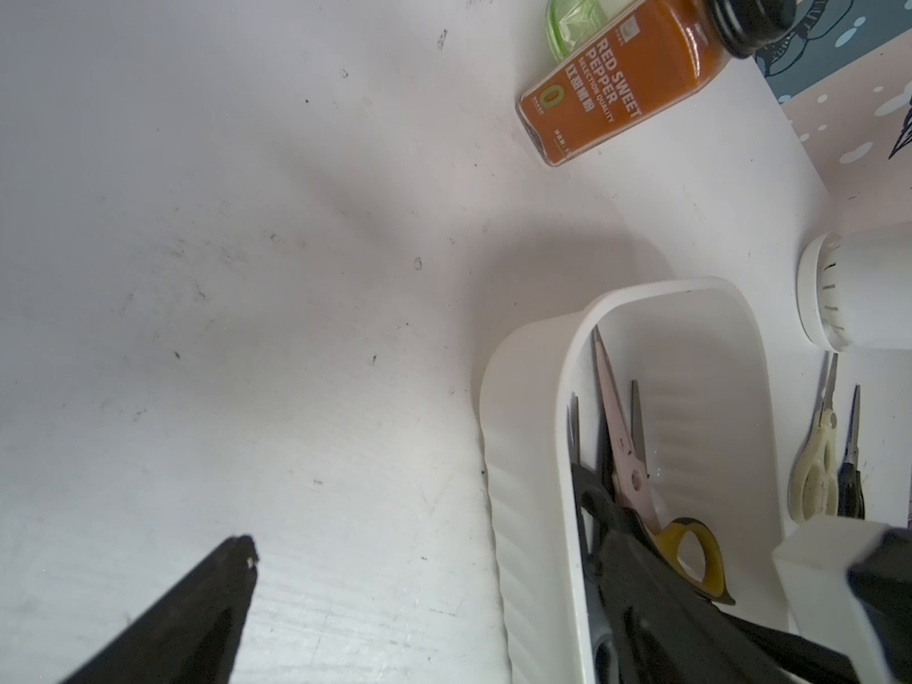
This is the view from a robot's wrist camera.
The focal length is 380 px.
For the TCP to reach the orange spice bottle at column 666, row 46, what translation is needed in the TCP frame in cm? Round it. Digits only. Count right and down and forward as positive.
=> [+10, -12, +12]
